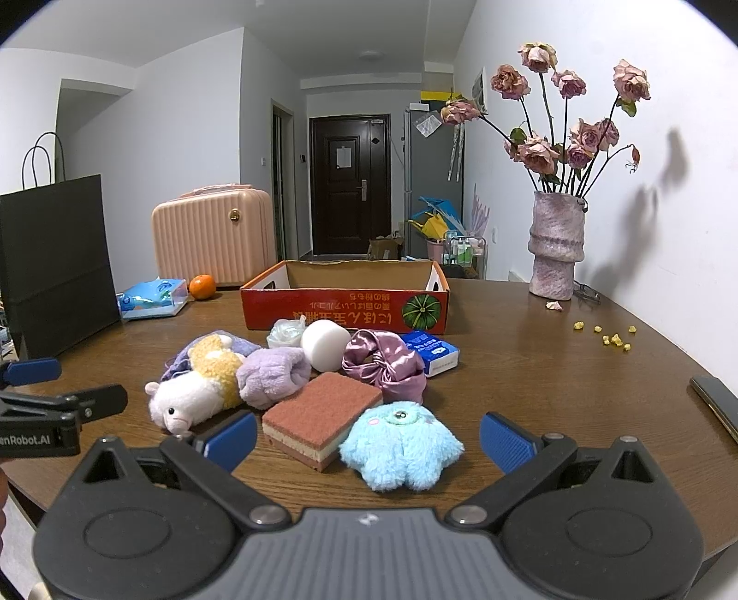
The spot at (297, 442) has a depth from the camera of 27.1 cm.
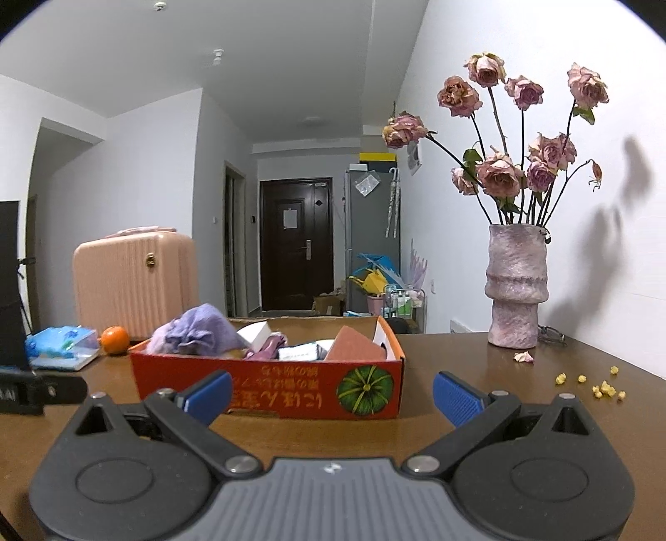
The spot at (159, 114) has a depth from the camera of 245.8 cm.
